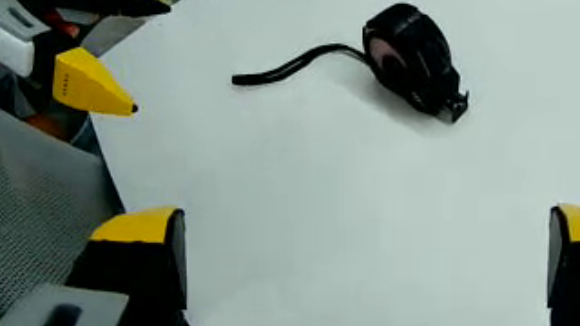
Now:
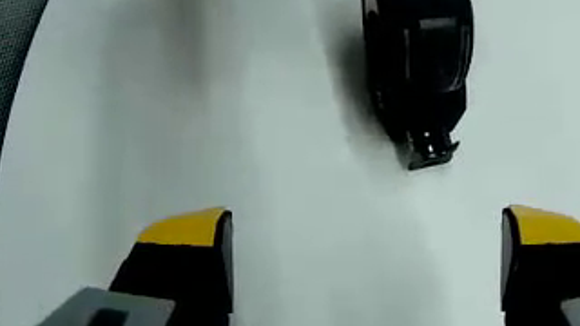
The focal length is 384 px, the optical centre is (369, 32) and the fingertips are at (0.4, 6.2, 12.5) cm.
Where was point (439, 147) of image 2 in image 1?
[459, 101]
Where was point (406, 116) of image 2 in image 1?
[437, 97]
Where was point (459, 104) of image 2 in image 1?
[455, 74]
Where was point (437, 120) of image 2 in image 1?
[450, 89]
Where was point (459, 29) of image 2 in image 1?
[436, 40]
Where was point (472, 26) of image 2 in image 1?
[442, 33]
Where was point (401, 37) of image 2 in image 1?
[417, 57]
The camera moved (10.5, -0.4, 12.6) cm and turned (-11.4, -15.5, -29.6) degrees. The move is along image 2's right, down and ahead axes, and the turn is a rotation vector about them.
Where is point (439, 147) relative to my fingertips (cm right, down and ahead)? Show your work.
Same point in image 1: (459, 101)
Lens distortion: small
Corrected for the turn = (459, 101) rotated by (11.4, 15.5, 29.6) degrees = (539, 95)
Disparity in x = 539 - 439 = 100 px
Pixels from centre = 539 - 369 = 170 px
Depth = (focal length * move right - pixels from centre * move ahead) / disparity = (384 * 10.5 - 170 * 12.6) / 100 = (4032 - 2142) / 100 = 1890 / 100 = 18.9 cm
Right of the camera ≈ 3.6 cm
Down from the camera ≈ 5.9 cm
From the fingertips = (right, down, depth) - fingertips = (3.6, 5.9, 18.9) - (0.4, 6.2, 12.5) = (3.2, -0.3, 6.4) cm
Between the fingers? no
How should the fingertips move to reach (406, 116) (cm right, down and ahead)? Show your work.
Same point in image 1: (437, 97)
Lens distortion: small
Corrected for the turn = (437, 97) rotated by (11.4, 15.5, 29.6) degrees = (520, 79)
Disparity in x = 520 - 406 = 114 px
Pixels from centre = 520 - 369 = 151 px
Depth = (focal length * move right - pixels from centre * move ahead) / disparity = (384 * 10.5 - 151 * 12.6) / 114 = (4032 - 1902.6) / 114 = 2129.4 / 114 = 18.7 cm
Right of the camera = (x - centre x) * depth / focal length = (406 - 369) * 18.7 / 384 = 1.8 cm
Down from the camera = (y - centre y) * depth / focal length = (116 - 32) * 18.7 / 384 = 4.1 cm
From the fingertips = (right, down, depth) - fingertips = (1.8, 4.1, 18.7) - (0.4, 6.2, 12.5) = (1.4, -2.1, 6.2) cm
Between the fingers? no
